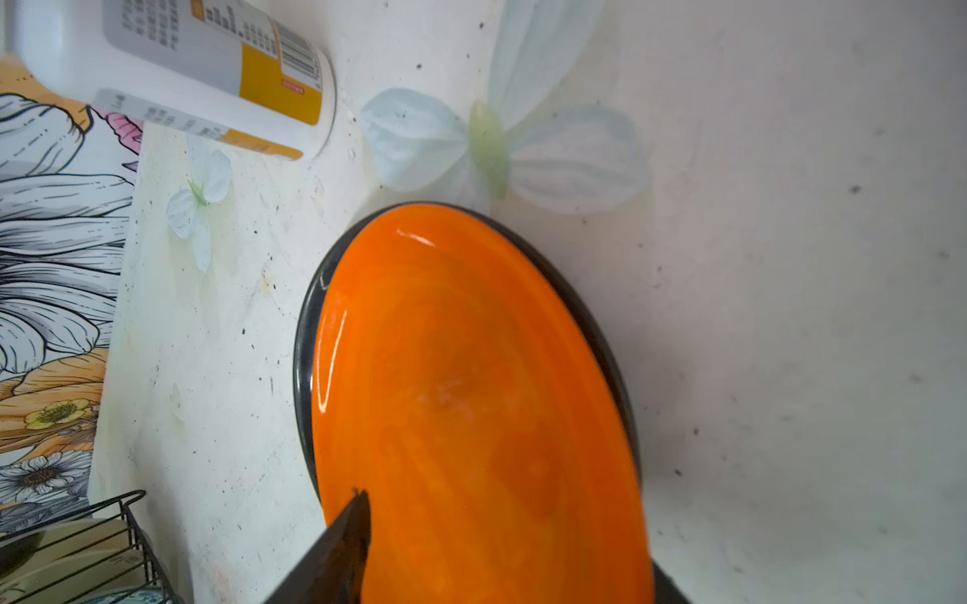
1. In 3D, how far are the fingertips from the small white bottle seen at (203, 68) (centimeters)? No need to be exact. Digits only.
16
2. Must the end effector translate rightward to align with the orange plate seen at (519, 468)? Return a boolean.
true
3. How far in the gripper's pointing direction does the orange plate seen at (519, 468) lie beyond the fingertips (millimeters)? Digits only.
14
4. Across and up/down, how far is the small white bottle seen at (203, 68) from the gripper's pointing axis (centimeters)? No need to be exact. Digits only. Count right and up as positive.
[-9, 11]
